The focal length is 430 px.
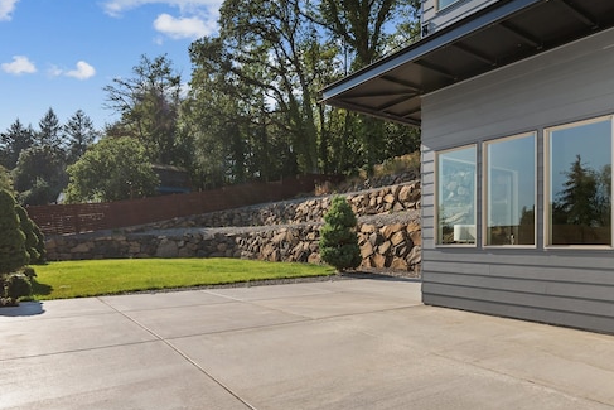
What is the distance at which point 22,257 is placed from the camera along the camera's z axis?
723cm

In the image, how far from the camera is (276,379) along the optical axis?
3228 millimetres

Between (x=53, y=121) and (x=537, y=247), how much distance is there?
74469 millimetres

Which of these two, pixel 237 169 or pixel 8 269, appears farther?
pixel 237 169

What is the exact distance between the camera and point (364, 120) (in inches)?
734

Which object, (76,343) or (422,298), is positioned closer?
(76,343)

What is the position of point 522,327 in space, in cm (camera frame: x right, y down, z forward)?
(251, 143, 490)

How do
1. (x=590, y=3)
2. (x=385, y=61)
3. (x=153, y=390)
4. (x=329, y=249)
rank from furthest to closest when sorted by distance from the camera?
1. (x=329, y=249)
2. (x=385, y=61)
3. (x=590, y=3)
4. (x=153, y=390)

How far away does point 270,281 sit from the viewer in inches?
370

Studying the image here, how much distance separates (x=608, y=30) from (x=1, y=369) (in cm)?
673

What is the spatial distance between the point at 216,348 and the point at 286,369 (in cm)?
97

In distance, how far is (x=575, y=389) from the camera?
2932mm

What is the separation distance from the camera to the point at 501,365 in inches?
138

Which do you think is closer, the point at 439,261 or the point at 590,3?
the point at 590,3

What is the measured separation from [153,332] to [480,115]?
5.08 meters

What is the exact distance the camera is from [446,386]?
3.02m

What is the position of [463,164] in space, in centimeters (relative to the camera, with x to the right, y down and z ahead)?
(228, -59, 619)

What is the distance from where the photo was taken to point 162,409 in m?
2.71

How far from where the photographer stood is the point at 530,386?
9.82ft

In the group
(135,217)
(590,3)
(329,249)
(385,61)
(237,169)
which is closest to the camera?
(590,3)

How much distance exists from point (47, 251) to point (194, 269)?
8940mm

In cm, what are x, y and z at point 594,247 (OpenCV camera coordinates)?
(315, 47, 461)

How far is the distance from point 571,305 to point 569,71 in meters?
2.69
